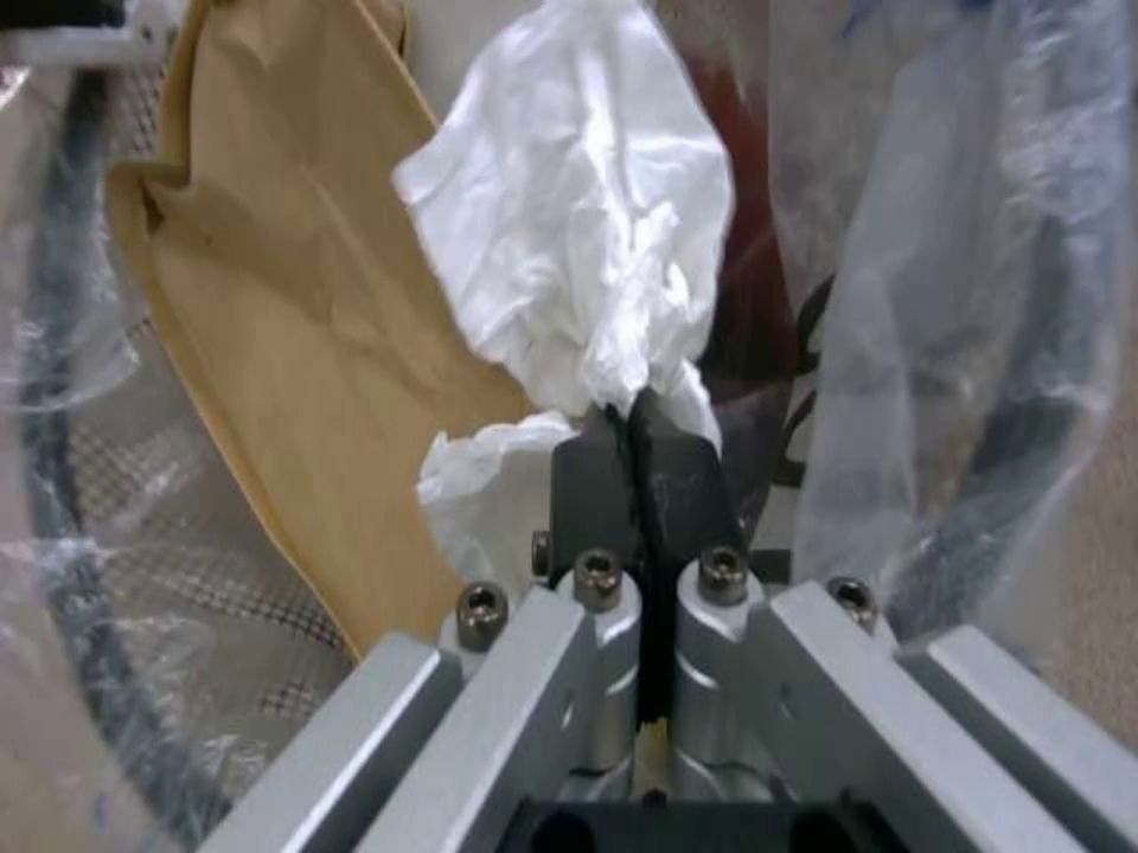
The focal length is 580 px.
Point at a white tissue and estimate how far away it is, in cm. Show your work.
Location: (567, 197)
Endpoints: (410, 208), (726, 226)
Span in the image = √((726 − 410)² + (226 − 208)²) = 317 px
True span ≈ 7.5 cm
Depth = focal length × true span ÷ span in the image = 580 × 7.5 ÷ 317 = 13.7 cm
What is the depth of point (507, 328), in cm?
14.1
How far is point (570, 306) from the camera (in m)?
0.139
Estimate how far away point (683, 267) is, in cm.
13.9
